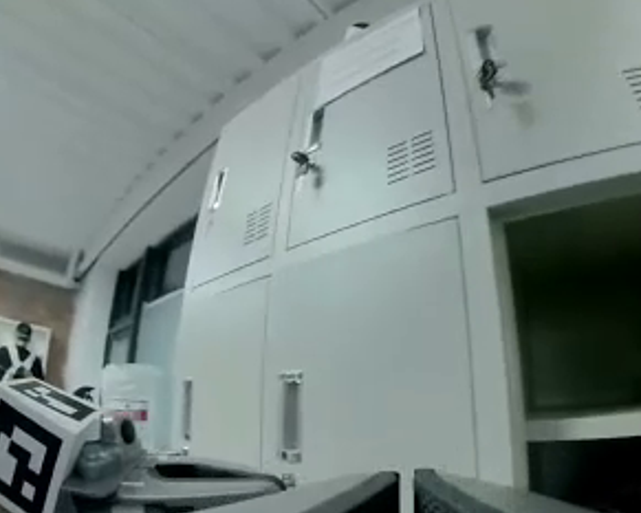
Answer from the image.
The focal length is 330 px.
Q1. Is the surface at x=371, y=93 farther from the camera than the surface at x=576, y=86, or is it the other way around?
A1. surface at x=371, y=93

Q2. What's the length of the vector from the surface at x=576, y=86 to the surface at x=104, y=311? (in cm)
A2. 400.4

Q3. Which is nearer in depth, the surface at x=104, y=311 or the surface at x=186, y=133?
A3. surface at x=186, y=133

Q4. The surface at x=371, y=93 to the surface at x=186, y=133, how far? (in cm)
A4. 207.5

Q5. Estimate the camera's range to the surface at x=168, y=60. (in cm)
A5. 173.3

